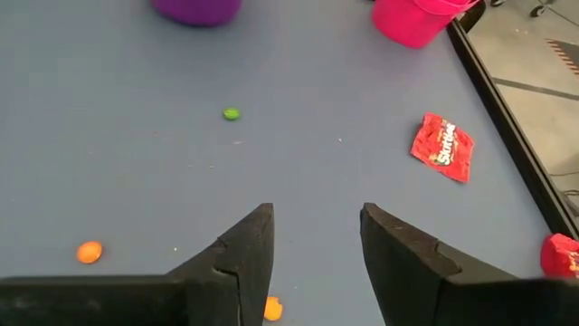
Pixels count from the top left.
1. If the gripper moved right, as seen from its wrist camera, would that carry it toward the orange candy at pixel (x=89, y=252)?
no
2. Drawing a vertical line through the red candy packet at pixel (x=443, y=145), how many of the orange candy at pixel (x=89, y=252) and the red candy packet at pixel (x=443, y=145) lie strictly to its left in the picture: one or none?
one
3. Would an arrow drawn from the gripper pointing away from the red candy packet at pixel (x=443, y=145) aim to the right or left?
left
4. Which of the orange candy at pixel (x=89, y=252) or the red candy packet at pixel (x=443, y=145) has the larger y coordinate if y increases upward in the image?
the red candy packet
